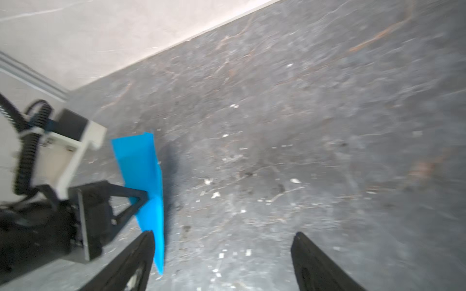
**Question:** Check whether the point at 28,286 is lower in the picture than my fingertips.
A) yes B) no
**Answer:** A

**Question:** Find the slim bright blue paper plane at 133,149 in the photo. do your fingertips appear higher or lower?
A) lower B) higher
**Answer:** A

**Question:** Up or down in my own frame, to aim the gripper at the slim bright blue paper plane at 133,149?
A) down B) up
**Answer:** A

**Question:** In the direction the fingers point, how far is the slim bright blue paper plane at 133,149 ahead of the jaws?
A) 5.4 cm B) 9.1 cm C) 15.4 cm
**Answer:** C

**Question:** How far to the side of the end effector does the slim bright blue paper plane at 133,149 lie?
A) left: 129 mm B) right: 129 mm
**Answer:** A

